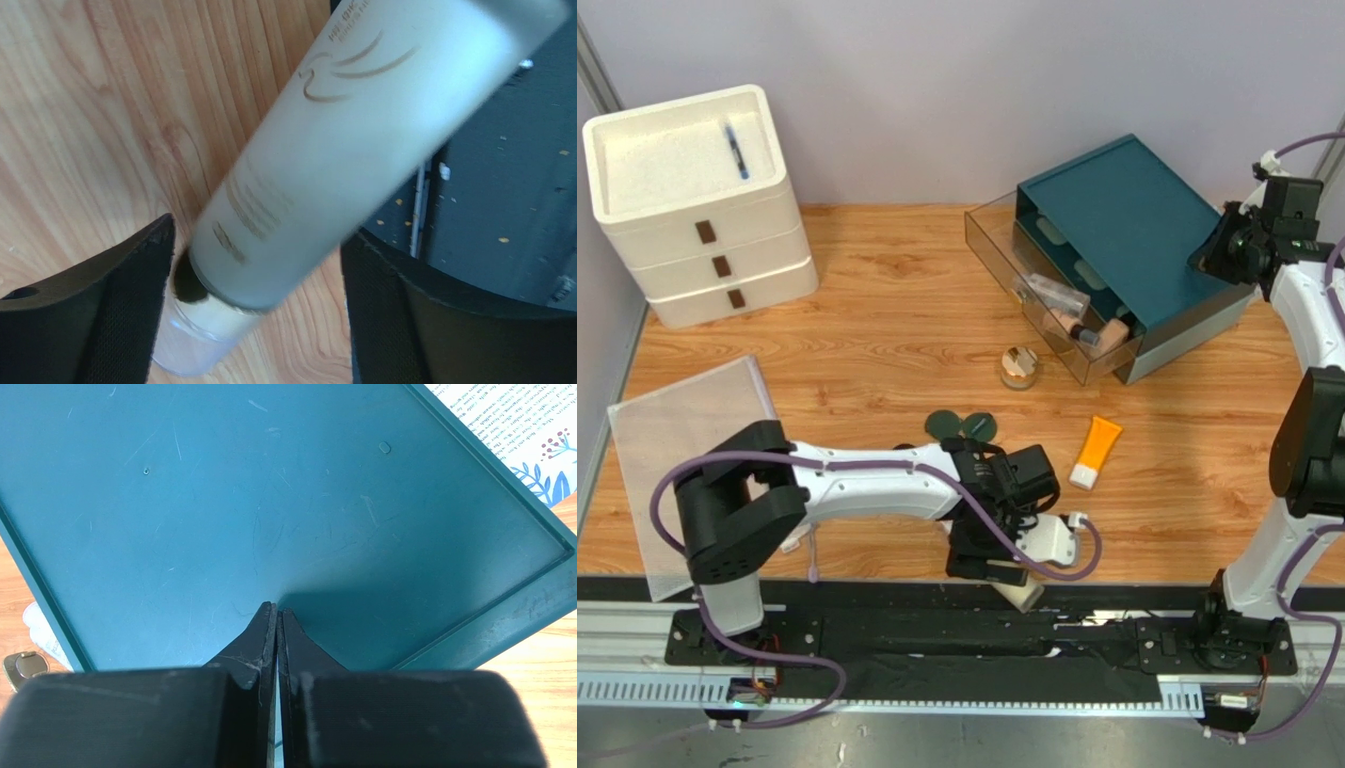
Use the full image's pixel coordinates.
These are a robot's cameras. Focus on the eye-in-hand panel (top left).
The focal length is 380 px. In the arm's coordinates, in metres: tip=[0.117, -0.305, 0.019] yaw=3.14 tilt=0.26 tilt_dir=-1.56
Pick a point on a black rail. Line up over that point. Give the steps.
Black rail: at (526, 184)
Spot straight below the gripper: (256, 227)
Offset right in the image: about 0.107 m
Offset up in the image: about 0.015 m
Image right, in the arm's axes = (cos(yaw), sin(yaw)) = (cos(3.14), sin(3.14)) = (-1.000, 0.002)
Image up, in the arm's axes = (-sin(yaw), cos(yaw)) = (-0.002, -1.000)
Move = offset right * image right + offset up * image up = 0.107 * (-1.000, 0.002) + 0.015 * (-0.002, -1.000) = (-0.107, -0.015) m
Goal = tip + move = (0.117, -0.305) + (-0.107, -0.015) = (0.010, -0.320) m
Distance to move = sqrt((-0.107)^2 + (-0.015)^2) = 0.108 m
Lined up to begin with (within 0.02 m)? 0.108 >= 0.02, so no
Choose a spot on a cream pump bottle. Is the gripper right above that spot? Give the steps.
Cream pump bottle: at (335, 140)
Spot straight below the gripper: (256, 227)
Offset right in the image: about 0.020 m
Offset up in the image: about 0.057 m
Image right, in the arm's axes = (cos(yaw), sin(yaw)) = (cos(3.14), sin(3.14)) = (-1.000, 0.002)
Image up, in the arm's axes = (-sin(yaw), cos(yaw)) = (-0.002, -1.000)
Move = offset right * image right + offset up * image up = 0.020 * (-1.000, 0.002) + 0.057 * (-0.002, -1.000) = (-0.020, -0.057) m
Goal = tip + move = (0.117, -0.305) + (-0.020, -0.057) = (0.097, -0.362) m
Distance to move = sqrt((-0.020)^2 + (-0.057)^2) = 0.060 m
Lined up (within 0.02 m)? 0.060 >= 0.02, so no
